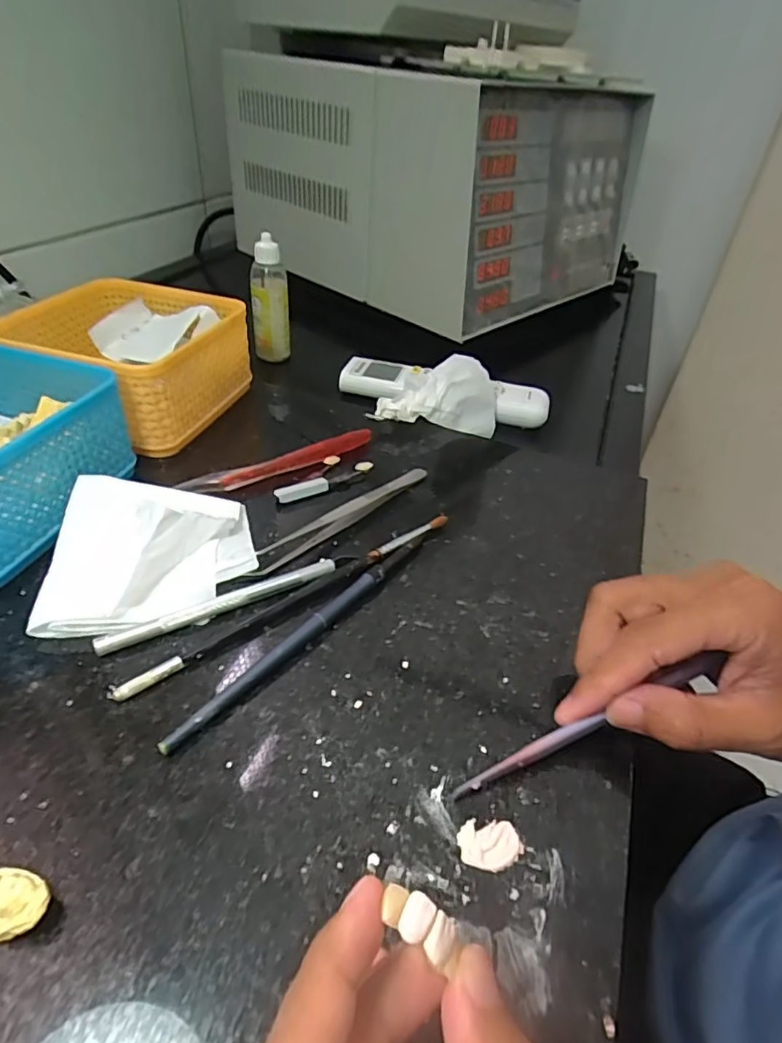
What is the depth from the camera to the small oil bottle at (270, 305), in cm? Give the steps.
Edges: (266, 231), (272, 363)
Real size across the line of sight ~ 11.8 cm
Size in pixels = sqrt((272 - 266)**2 + (363 - 231)**2) = 132 px
Focal length ~ 560 px
Depth = focal length * real size / size in pixels = 560 * 11.8 / 132 = 50.1 cm
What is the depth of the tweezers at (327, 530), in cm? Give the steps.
Edges: (249, 575), (426, 471)
Real size across the line of sight ~ 12.0 cm
Size in pixels = sqrt((426 - 249)**2 + (575 - 471)**2) = 205 px
Depth = focal length * real size / size in pixels = 560 * 12.0 / 205 = 32.8 cm
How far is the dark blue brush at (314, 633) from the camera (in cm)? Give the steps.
Edges: (163, 756), (443, 517)
Real size across the line of sight ~ 18.0 cm
Size in pixels = sqrt((443 - 163)**2 + (756 - 517)**2) = 368 px
Depth = focal length * real size / size in pixels = 560 * 18.0 / 368 = 27.4 cm
